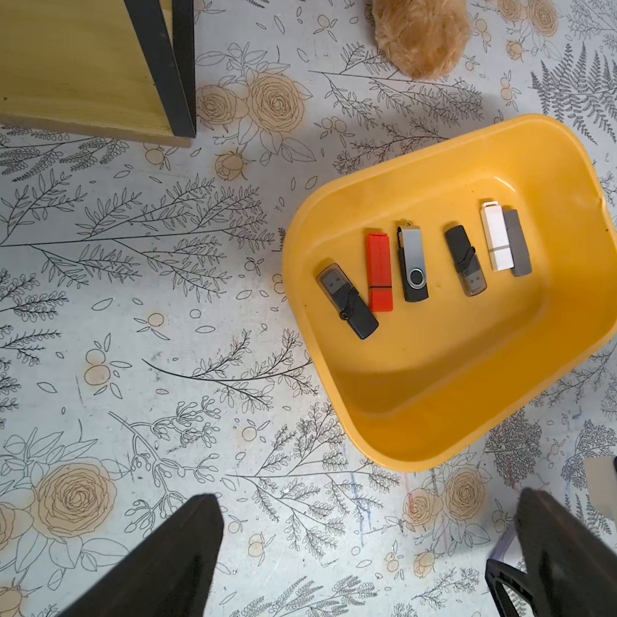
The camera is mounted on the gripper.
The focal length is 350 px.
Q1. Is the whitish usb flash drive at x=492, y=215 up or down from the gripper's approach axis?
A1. Up

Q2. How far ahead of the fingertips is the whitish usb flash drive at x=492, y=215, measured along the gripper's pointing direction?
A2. About 0.24 metres

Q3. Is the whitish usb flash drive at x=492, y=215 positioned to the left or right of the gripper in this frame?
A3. Right

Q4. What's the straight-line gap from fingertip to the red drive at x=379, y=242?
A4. About 0.19 metres

